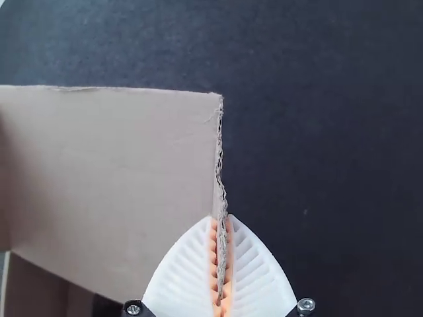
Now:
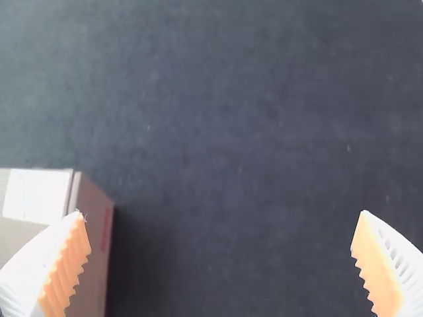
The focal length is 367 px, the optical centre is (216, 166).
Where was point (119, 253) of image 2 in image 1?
out of view
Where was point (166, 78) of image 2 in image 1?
[331, 132]
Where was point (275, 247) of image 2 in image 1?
out of view
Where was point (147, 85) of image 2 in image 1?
[304, 139]
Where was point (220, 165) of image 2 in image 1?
[388, 280]
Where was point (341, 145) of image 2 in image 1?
out of view
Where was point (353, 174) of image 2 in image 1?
out of view
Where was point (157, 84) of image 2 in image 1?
[319, 141]
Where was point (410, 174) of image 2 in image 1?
out of view
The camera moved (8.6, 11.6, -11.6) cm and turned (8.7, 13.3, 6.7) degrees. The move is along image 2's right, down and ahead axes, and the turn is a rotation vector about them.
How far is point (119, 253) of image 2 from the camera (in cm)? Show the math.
In image 1: out of view, so can't triangulate
Estimated depth ≈ 34.0 cm
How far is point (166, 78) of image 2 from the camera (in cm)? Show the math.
In image 1: (331, 132)
Lens distortion: too large to triangulate
Estimated depth ≈ 42.3 cm
